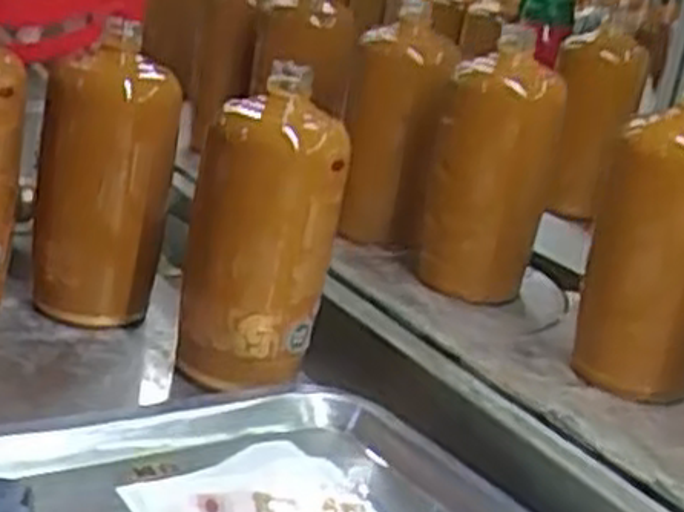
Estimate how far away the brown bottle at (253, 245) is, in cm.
63.9
